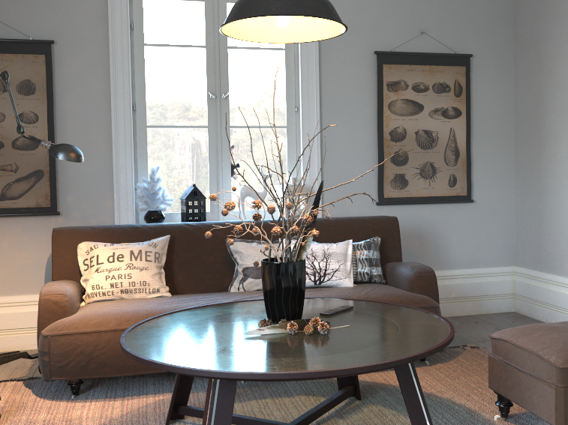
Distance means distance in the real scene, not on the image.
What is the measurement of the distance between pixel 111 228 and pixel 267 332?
1.76 metres

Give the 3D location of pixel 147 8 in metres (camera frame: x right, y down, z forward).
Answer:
(-0.93, -1.39, 4.58)

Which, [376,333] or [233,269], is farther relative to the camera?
[233,269]

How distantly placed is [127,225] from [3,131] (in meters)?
1.09

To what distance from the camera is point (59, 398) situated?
3.33m

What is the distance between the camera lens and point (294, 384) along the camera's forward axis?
135 inches

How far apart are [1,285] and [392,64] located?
308 centimetres

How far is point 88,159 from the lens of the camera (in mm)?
4507

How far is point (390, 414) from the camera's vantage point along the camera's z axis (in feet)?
9.80

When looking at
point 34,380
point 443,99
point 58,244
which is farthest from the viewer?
point 443,99

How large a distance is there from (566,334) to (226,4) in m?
3.25

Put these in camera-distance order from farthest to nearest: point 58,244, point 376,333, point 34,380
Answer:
point 58,244 > point 34,380 > point 376,333

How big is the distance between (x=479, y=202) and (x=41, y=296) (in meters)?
3.25

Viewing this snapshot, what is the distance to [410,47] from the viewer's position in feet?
16.2

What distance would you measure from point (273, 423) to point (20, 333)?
7.83 ft

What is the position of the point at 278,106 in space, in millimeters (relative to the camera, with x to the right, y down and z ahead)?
(-37, -768, 4798)

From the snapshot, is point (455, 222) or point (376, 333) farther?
point (455, 222)

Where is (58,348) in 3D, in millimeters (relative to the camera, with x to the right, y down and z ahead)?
(-1078, 649, 3259)

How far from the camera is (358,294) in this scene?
365 cm

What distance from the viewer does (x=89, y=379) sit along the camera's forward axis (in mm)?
3690

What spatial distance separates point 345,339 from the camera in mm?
2427

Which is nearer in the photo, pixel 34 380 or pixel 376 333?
pixel 376 333

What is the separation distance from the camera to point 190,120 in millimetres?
4673
